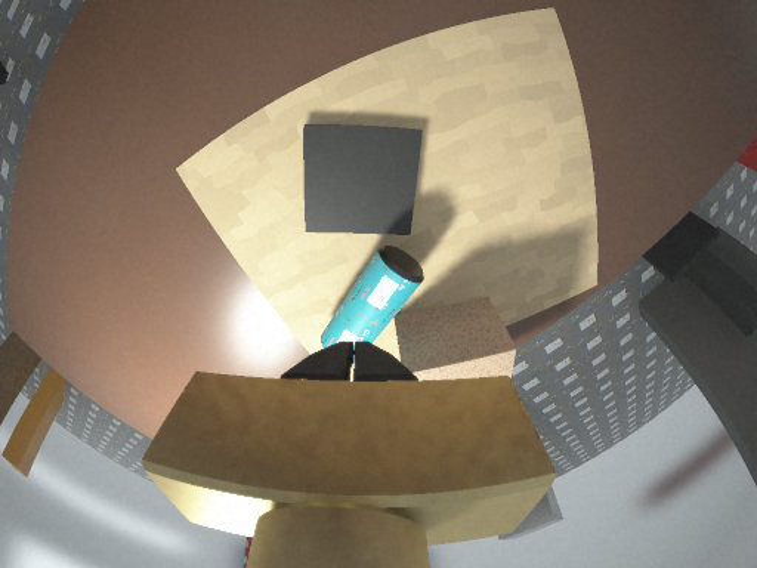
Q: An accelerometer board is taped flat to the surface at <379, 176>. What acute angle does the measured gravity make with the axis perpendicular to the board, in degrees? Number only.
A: 0
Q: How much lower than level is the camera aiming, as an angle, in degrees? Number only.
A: 56
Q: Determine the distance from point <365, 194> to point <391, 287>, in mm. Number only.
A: 88
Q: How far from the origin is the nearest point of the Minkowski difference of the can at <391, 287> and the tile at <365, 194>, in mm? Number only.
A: 11
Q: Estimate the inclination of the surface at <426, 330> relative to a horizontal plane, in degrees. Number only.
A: 90
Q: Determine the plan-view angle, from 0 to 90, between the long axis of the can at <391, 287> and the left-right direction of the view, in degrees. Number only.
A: 58
